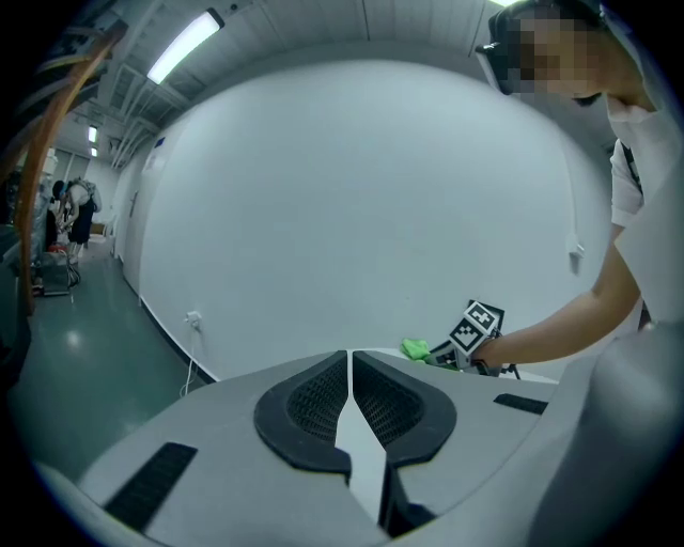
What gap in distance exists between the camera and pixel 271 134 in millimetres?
601

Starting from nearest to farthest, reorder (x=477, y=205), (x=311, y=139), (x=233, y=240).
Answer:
(x=477, y=205)
(x=311, y=139)
(x=233, y=240)

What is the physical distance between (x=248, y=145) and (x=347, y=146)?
1.754 feet

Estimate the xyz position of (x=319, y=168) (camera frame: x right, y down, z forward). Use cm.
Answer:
(-10.3, -40.5, 56.1)

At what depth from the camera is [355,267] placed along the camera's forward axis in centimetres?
54.3

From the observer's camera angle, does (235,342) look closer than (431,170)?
No

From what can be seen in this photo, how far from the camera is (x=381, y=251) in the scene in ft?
1.734

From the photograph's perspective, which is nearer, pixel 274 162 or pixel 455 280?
pixel 455 280

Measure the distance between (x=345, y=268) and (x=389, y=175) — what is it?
36.9 cm

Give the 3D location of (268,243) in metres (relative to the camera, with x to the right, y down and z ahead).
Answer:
(-0.305, -0.117, 0.602)

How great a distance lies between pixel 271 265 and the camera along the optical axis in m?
0.601

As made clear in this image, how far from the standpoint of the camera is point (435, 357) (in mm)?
360

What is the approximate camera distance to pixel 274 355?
0.607 m

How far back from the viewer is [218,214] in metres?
0.659

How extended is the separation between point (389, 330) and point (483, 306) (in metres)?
0.353

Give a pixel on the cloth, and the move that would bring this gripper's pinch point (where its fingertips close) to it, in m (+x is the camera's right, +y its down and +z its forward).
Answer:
[417,349], offset (0.194, 0.165, 0.296)

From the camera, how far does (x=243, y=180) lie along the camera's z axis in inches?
24.76

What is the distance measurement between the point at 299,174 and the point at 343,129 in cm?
26.7
